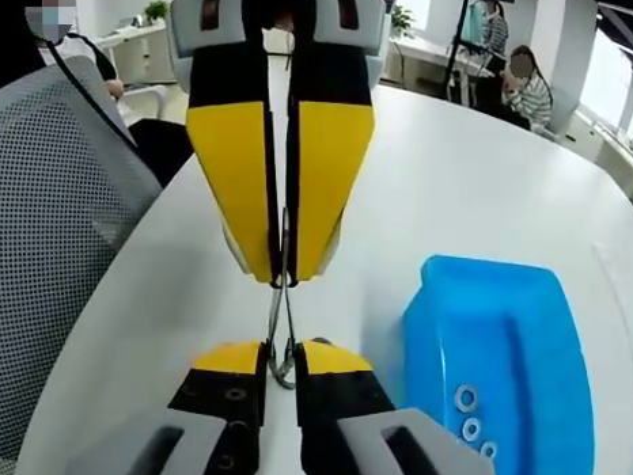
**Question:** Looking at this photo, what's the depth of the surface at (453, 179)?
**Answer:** 32.6 cm

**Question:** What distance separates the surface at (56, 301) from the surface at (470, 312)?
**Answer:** 31.1 cm

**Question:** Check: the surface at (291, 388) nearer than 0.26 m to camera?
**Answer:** yes

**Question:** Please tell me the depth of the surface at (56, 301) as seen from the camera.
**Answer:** 14.8 cm

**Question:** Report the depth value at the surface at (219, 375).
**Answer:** 7.8 cm

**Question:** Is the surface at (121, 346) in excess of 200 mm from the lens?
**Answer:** no

